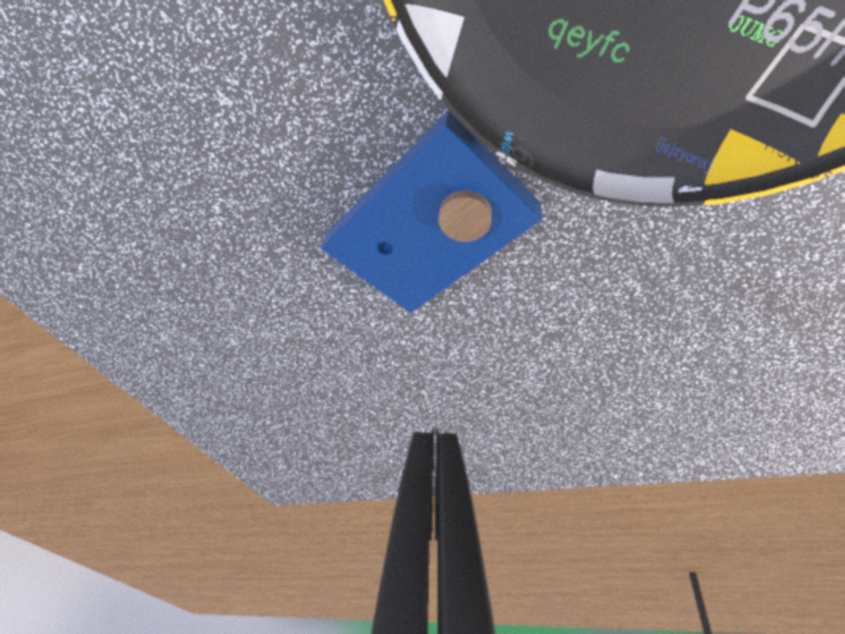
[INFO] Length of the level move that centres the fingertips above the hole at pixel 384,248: 6.2 cm
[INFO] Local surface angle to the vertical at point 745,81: 90 deg
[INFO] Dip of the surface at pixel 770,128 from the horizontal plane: 22 deg
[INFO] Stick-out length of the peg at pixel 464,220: 0.6 cm
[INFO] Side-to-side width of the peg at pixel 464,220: 2.6 cm
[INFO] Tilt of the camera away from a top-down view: 46 deg
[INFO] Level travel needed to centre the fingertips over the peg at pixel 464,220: 2.2 cm
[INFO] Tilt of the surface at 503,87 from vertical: 65 deg
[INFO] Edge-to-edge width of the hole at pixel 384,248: 0.9 cm
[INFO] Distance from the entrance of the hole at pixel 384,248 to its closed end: 0.4 cm
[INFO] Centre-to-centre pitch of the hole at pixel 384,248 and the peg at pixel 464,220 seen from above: 4.9 cm
